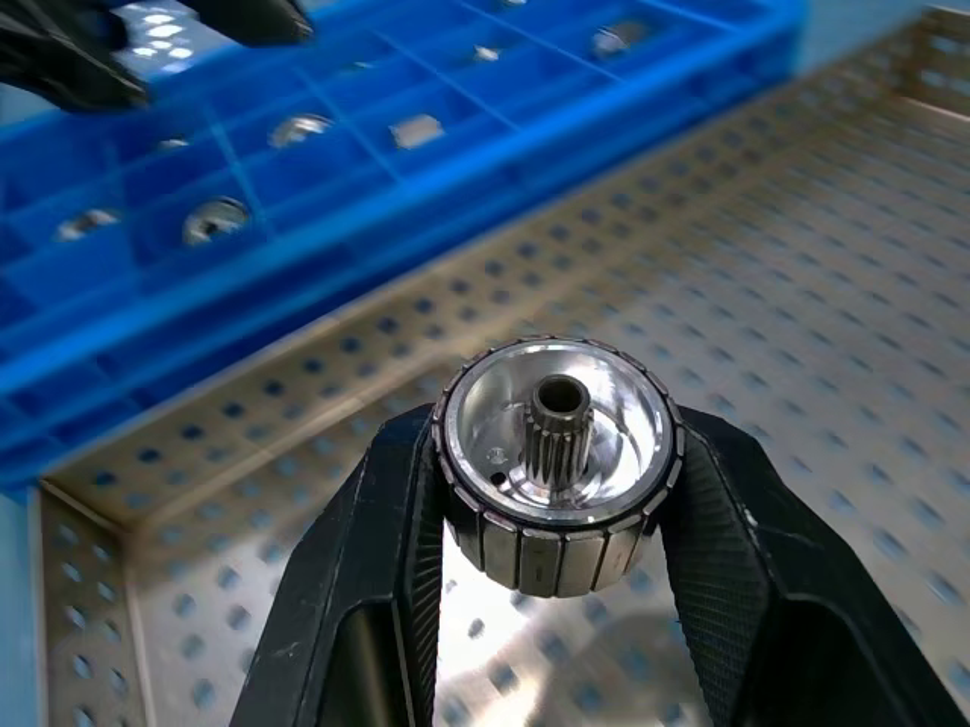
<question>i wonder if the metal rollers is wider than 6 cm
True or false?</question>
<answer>false</answer>
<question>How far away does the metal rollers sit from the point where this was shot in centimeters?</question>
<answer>8.0 cm</answer>
